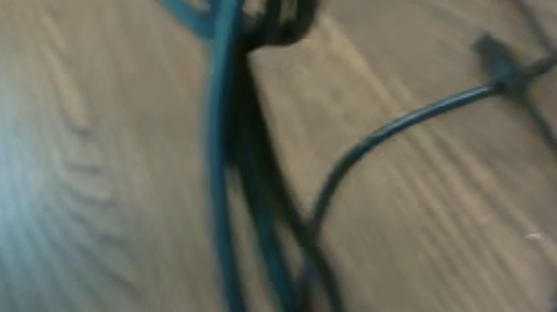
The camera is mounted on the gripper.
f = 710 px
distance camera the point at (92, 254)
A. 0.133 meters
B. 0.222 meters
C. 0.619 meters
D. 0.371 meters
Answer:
D. 0.371 meters
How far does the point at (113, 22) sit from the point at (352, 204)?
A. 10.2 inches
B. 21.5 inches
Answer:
A. 10.2 inches
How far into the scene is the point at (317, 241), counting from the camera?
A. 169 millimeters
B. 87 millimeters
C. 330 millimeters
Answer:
C. 330 millimeters
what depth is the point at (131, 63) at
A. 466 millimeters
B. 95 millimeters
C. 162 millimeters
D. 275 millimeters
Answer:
A. 466 millimeters
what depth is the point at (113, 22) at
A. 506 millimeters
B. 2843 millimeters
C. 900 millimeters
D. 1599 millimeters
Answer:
A. 506 millimeters
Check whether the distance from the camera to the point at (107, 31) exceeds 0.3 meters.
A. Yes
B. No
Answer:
A. Yes
